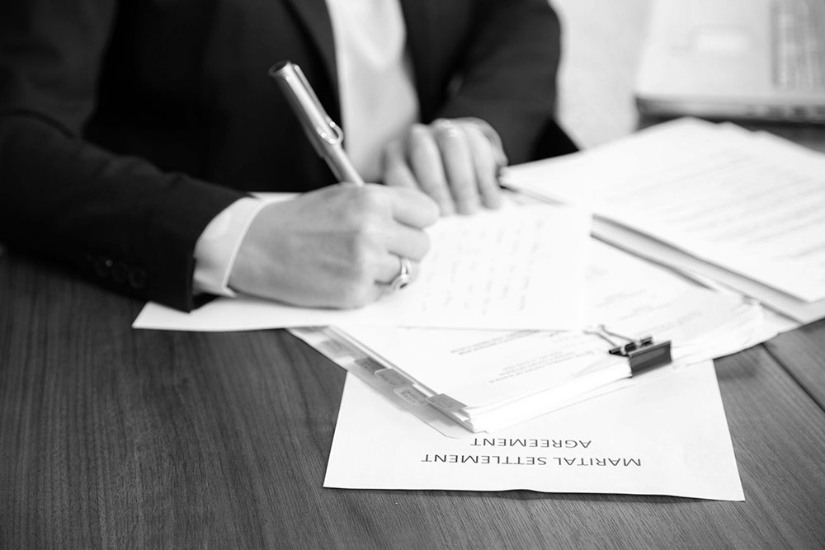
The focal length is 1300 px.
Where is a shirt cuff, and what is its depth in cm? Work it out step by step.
Pixel: (223, 246)
Opposite edges: (200, 293), (247, 197)
Size in the image = sqrt((247 - 200)^2 + (293 - 197)^2) = 107 px
Real size ≈ 6.2 cm
Distance = focal length * real size / size in the image = 1300 * 6.2 / 107 = 75.3 cm
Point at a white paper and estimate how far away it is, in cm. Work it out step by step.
Pixel: (450, 283)
Opposite edges: (134, 326), (586, 256)
Size in the image = sqrt((586 - 134)^2 + (326 - 256)^2) = 457 px
Real size ≈ 26.4 cm
Distance = focal length * real size / size in the image = 1300 * 26.4 / 457 = 75.1 cm
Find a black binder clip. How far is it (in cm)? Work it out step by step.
Pixel: (638, 350)
Opposite edges: (592, 331), (671, 361)
Size in the image = sqrt((671 - 592)^2 + (361 - 331)^2) = 85 px
Real size ≈ 4.4 cm
Distance = focal length * real size / size in the image = 1300 * 4.4 / 85 = 67.3 cm
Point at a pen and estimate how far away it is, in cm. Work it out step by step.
Pixel: (315, 120)
Opposite edges: (279, 63), (358, 185)
Size in the image = sqrt((358 - 279)^2 + (185 - 63)^2) = 145 px
Real size ≈ 8.3 cm
Distance = focal length * real size / size in the image = 1300 * 8.3 / 145 = 74.4 cm
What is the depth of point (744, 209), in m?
0.807
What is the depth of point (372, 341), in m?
0.699
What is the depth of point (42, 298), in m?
0.773
